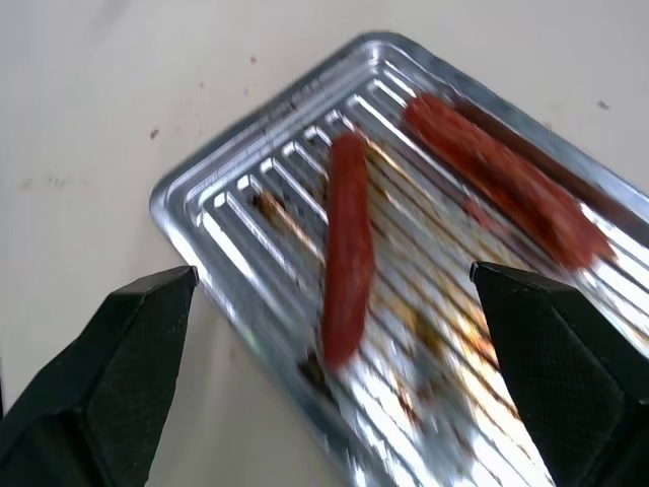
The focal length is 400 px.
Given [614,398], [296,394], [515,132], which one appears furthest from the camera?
[515,132]

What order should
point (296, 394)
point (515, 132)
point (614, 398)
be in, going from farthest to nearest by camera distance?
point (515, 132)
point (296, 394)
point (614, 398)

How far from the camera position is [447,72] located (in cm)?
17.9

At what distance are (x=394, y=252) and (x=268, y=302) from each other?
5.2 centimetres

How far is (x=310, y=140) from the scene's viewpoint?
0.182m

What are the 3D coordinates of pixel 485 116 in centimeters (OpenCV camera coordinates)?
(7.1, -5.3, 16.8)

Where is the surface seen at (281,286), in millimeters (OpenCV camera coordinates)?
(-14, 17, 154)

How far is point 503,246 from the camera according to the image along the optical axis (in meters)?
0.152

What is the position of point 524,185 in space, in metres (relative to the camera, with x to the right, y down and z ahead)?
(0.077, -0.021, 0.148)

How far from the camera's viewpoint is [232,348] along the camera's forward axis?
0.147m

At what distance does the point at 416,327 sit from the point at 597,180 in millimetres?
91

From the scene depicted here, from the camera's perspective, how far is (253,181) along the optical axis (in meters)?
0.174

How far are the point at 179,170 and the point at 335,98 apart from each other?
0.079 metres

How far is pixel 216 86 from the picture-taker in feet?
0.680

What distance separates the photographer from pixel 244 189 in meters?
0.173

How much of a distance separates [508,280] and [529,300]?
11 mm

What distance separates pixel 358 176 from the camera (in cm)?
15.8

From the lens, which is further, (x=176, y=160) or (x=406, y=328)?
(x=176, y=160)

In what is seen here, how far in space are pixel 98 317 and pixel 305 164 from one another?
4.83 inches

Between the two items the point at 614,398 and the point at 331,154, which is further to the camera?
the point at 331,154

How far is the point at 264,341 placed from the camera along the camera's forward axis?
0.469ft

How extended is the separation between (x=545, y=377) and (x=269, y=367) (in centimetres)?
9.3
